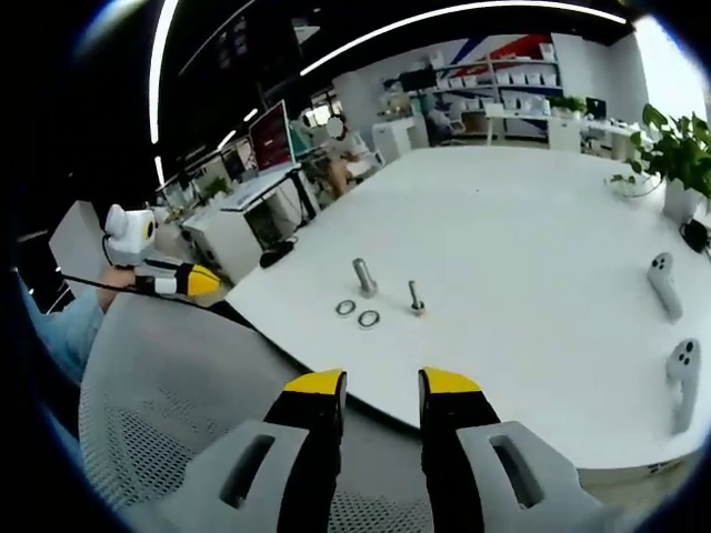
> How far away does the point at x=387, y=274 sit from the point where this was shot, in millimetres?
The range from the camera to the point at x=387, y=274 is 425 millimeters.
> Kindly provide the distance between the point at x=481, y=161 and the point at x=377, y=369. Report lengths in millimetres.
Measured in 3D, the distance from the point at x=481, y=161 to the point at x=377, y=369 is 854 millimeters.
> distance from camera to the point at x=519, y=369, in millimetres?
The range from the camera to the point at x=519, y=369 is 215 millimeters.
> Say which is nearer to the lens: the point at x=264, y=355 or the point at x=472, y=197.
Of the point at x=264, y=355 and the point at x=472, y=197, nearest the camera position is the point at x=264, y=355.
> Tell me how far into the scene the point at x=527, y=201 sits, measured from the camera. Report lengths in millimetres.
The point at x=527, y=201 sits 477 millimeters from the camera.
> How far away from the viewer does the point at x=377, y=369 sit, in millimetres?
By my estimate, the point at x=377, y=369 is 281 millimeters from the camera.
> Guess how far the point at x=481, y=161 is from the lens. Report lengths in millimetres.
From the lens, the point at x=481, y=161 is about 787 millimeters away.
